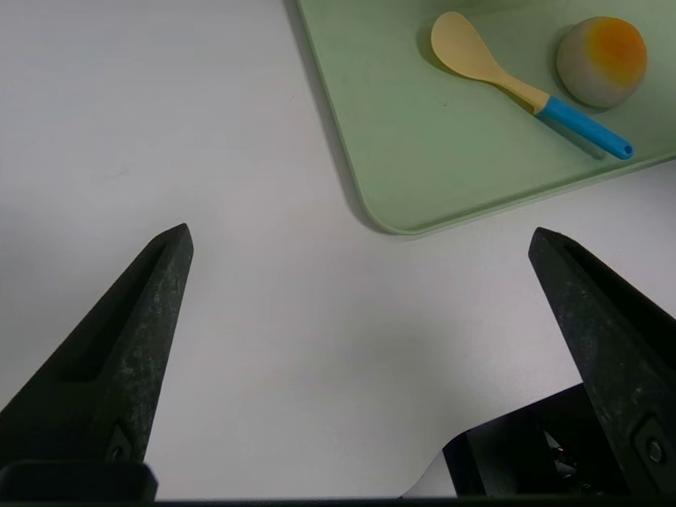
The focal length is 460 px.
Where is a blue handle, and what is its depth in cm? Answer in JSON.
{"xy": [558, 111], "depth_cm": 33.4}
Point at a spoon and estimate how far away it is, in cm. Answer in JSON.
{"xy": [458, 46], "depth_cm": 33.4}
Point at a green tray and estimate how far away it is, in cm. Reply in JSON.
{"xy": [455, 157], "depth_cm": 33.3}
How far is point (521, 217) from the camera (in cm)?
33.9
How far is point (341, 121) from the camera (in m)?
0.32
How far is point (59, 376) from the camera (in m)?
0.07
